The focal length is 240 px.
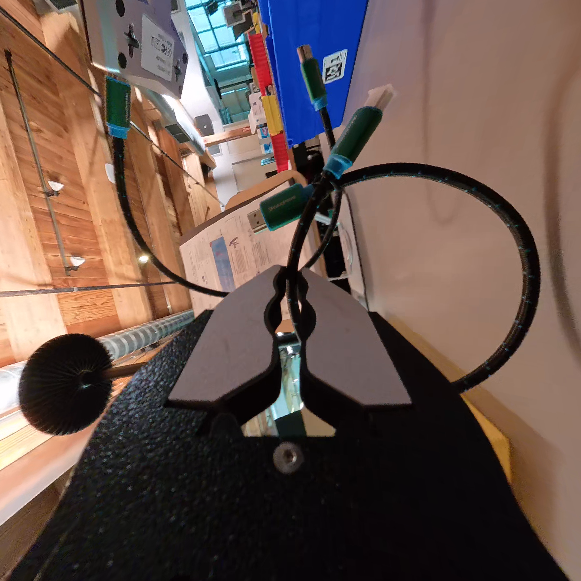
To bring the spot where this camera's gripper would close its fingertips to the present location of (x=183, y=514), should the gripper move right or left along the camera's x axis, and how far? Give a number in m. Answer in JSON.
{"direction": "left", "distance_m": 0.018}

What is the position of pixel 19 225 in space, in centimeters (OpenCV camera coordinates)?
(-228.0, -54.3, 204.8)

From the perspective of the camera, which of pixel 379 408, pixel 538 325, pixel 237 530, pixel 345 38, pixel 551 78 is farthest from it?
pixel 345 38

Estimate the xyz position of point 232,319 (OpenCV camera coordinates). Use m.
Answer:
(-0.021, 0.011, 0.089)

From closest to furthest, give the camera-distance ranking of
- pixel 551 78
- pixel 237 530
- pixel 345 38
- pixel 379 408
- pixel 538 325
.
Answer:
pixel 237 530, pixel 379 408, pixel 551 78, pixel 538 325, pixel 345 38

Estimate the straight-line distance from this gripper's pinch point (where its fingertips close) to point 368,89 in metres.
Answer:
0.293

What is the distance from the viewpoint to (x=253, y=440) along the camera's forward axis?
52 mm

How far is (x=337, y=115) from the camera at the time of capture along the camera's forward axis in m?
0.412

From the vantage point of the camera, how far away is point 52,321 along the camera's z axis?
6.973 feet

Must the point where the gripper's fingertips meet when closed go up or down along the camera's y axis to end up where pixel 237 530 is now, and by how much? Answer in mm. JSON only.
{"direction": "down", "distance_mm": 50}

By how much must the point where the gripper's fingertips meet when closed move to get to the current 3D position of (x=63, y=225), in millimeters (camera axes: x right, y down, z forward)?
(-2638, -739, 2685)

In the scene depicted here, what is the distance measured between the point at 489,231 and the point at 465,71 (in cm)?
10.0

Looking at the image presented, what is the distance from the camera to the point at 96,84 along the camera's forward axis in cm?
353.5

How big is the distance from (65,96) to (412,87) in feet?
15.871

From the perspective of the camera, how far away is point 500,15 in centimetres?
12.2

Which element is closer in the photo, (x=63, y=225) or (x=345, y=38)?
(x=345, y=38)

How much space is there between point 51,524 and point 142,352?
3447 mm

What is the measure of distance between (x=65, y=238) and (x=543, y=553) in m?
3.910

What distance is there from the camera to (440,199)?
0.665 feet

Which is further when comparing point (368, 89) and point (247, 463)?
point (368, 89)

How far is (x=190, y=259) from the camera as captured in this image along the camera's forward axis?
0.727m

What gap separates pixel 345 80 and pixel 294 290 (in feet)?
1.219

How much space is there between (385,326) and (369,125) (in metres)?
0.089

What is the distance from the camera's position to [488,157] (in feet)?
0.484

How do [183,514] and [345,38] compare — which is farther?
[345,38]

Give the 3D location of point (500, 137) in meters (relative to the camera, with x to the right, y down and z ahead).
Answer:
(0.118, -0.086, 0.137)

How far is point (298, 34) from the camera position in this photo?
10.18 inches
